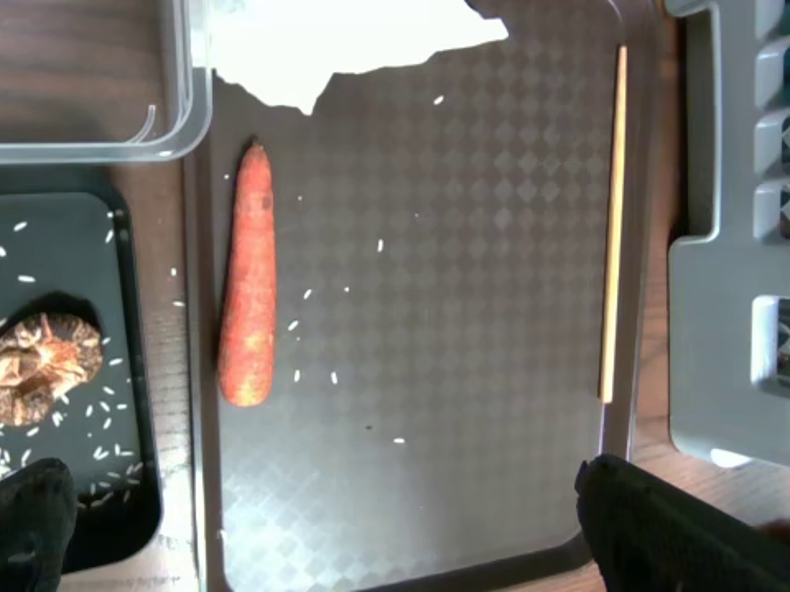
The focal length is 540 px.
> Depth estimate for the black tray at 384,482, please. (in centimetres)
about 33.6 cm
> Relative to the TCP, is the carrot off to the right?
no
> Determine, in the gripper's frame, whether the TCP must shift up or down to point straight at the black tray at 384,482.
down
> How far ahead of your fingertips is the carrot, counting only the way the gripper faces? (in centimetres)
about 17.3 cm
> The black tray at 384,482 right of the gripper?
yes
